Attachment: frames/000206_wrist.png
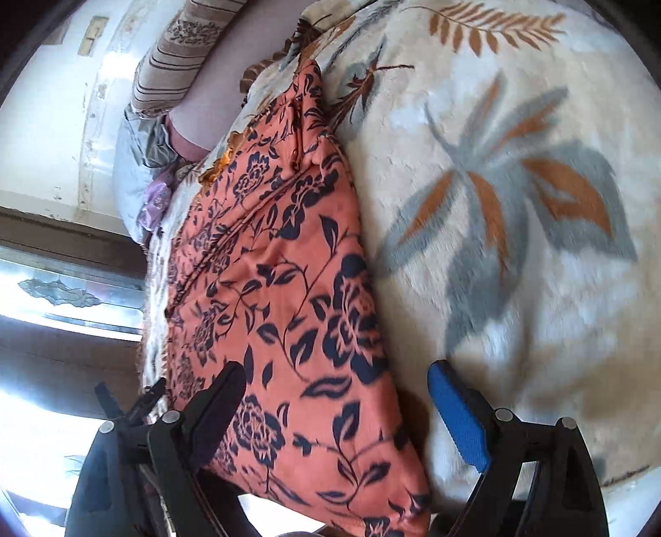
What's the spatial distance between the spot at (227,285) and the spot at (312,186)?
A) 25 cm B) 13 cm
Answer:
B
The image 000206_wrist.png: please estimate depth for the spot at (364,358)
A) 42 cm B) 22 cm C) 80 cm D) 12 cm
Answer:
D
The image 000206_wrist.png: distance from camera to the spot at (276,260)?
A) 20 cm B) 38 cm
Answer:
A
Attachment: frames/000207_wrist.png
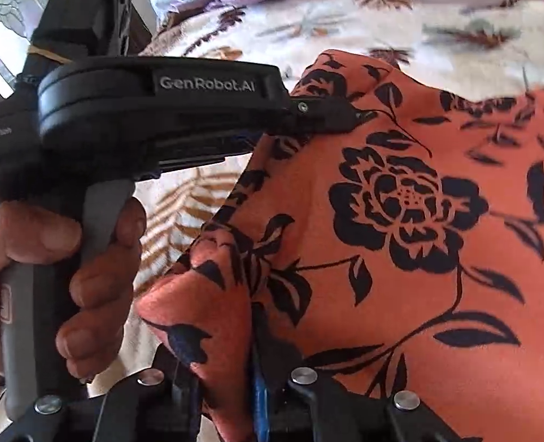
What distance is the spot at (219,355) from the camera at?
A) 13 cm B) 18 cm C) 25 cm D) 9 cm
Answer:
D
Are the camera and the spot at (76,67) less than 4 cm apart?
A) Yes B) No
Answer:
B
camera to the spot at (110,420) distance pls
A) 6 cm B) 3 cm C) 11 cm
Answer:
A
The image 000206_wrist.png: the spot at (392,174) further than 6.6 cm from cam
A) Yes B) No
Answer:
A
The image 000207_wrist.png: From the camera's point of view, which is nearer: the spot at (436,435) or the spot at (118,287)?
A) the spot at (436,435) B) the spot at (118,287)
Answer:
A
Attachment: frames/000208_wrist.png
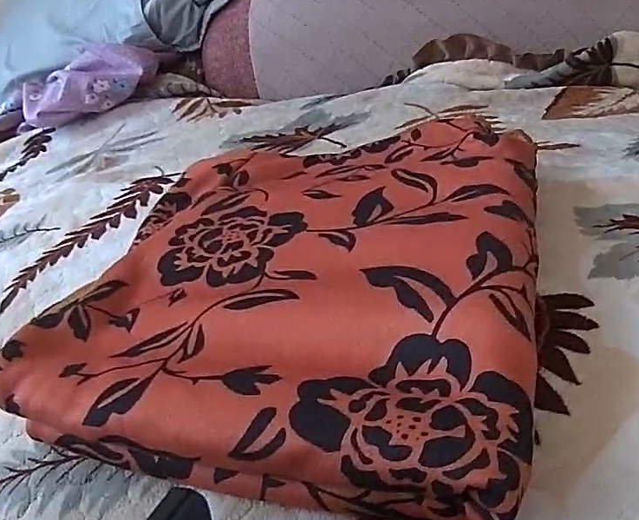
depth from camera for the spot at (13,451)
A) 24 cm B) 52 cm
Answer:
A
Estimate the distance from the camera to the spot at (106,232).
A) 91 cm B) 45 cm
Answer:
B
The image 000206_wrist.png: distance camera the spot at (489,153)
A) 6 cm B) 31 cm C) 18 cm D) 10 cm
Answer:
D
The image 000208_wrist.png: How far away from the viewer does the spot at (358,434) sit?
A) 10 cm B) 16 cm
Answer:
B
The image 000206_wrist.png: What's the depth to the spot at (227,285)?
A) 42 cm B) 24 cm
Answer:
B
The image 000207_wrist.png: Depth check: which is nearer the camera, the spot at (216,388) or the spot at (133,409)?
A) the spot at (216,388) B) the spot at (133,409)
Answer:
B
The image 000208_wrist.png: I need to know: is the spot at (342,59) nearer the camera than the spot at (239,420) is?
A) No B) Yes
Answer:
A
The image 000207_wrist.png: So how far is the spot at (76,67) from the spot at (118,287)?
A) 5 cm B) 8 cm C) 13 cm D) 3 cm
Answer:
B
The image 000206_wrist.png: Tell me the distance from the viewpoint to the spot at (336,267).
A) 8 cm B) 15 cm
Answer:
B
